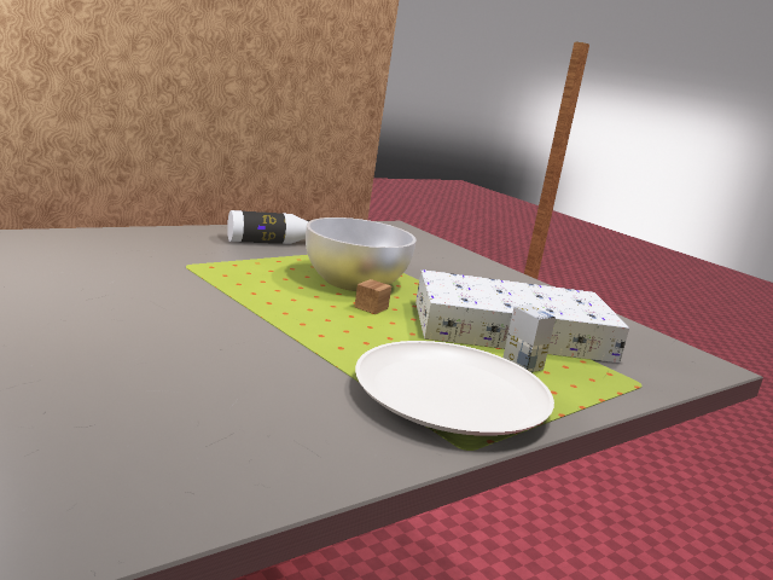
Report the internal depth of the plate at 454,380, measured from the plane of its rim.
Approx. 1.2 cm.
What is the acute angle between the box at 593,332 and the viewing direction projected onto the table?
Approx. 85°.
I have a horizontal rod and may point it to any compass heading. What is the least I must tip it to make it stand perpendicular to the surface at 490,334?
Approx. 0°.
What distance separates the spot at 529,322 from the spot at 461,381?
Approx. 10.5 cm.
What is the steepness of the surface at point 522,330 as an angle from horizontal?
Approx. 90°.
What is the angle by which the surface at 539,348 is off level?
Approx. 89°.
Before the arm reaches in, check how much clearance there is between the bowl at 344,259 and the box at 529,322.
Approx. 19.2 cm.
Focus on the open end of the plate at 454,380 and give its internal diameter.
Approx. 18.0 cm.
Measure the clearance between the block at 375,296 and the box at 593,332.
Approx. 3.8 cm.
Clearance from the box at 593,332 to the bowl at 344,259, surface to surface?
Approx. 2.5 cm.
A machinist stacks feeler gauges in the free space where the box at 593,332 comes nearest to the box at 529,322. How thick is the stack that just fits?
Approx. 1.6 cm.
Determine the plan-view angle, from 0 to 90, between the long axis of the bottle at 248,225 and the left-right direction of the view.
Approx. 22°.
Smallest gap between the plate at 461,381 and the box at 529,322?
Approx. 2.5 cm.
